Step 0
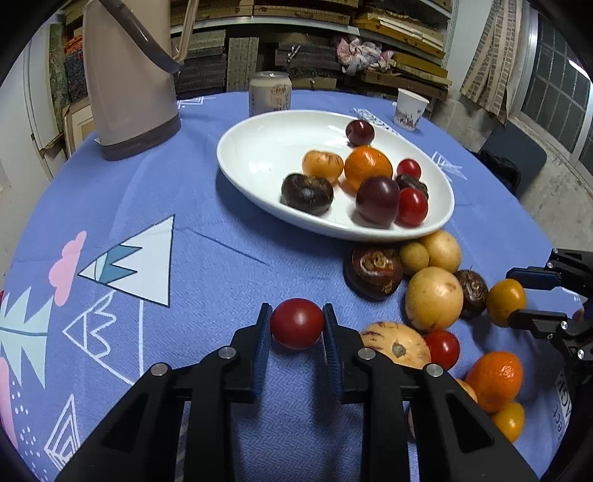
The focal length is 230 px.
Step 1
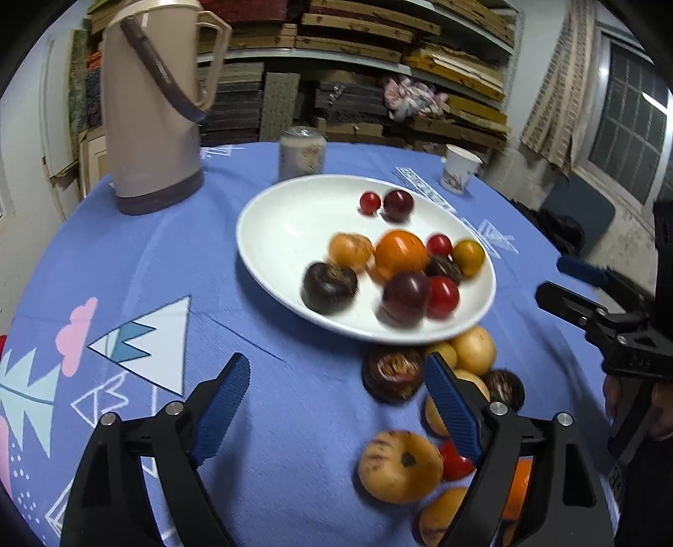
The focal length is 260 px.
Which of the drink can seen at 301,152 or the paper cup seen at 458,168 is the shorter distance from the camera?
the drink can
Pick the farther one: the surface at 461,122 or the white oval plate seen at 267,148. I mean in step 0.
the surface at 461,122
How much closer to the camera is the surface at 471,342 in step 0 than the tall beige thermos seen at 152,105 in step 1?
2.3 inches
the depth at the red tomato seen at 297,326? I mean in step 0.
roughly 4.2 inches
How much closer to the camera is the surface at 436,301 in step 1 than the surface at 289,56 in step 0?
28.0 inches
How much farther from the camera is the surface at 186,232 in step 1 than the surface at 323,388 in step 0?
5.7 inches
